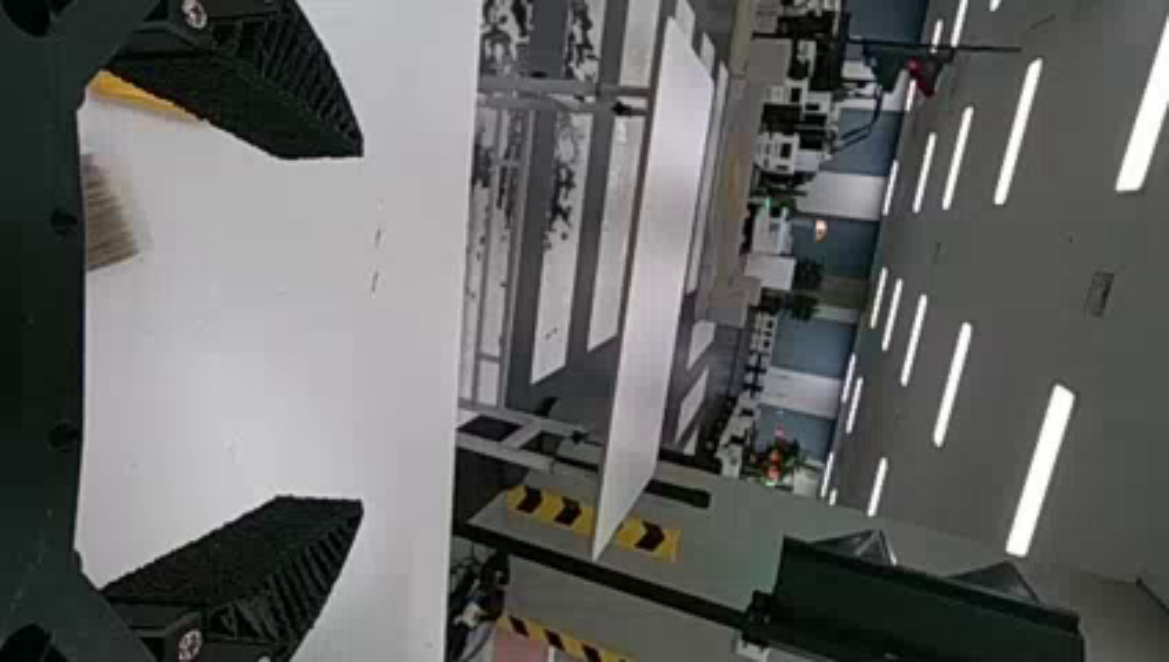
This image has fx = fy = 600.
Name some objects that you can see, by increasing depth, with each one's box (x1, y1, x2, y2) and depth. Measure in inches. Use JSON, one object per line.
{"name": "white table", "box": [80, 0, 480, 662], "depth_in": 16.3}
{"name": "white table", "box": [593, 19, 714, 557], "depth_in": 54.0}

